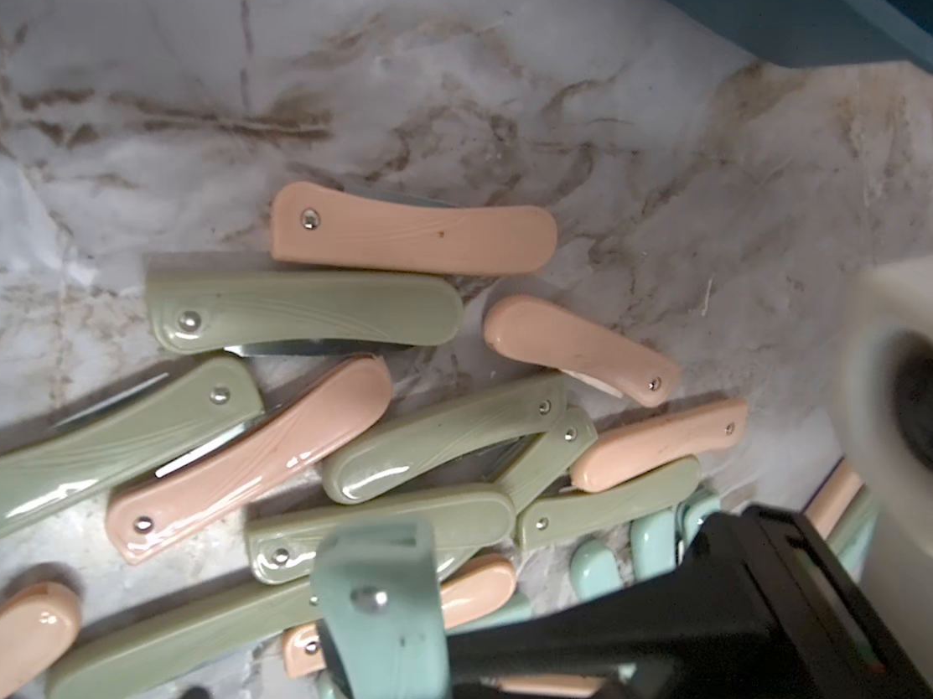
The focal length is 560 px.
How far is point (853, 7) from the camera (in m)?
0.14
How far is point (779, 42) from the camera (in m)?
0.18
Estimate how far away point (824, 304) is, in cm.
28.4
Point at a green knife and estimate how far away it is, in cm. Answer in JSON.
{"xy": [509, 411], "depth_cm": 21.2}
